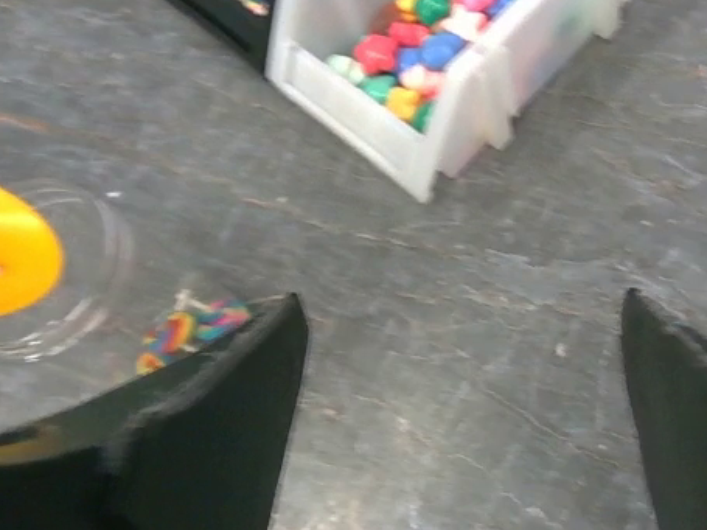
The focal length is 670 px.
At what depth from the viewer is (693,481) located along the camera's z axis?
96 mm

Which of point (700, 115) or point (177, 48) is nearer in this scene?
point (700, 115)

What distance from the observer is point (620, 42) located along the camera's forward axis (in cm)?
34.5

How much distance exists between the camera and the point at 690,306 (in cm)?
28.1

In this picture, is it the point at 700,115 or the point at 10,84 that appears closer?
the point at 700,115

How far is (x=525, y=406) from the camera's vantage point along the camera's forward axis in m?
0.289

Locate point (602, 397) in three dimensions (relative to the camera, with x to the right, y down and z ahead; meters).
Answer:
(0.108, 0.058, 0.280)

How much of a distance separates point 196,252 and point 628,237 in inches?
8.84

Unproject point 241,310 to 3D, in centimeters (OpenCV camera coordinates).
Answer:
(-5.3, 2.2, 34.7)

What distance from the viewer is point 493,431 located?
290 millimetres

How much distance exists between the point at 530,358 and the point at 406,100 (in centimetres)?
14.8

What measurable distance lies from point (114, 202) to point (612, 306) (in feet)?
0.927

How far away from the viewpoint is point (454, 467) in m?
0.290

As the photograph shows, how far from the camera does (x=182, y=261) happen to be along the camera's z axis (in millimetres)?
378

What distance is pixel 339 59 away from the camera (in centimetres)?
37.1

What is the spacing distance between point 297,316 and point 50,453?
77 mm

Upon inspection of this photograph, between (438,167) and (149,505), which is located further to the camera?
(438,167)
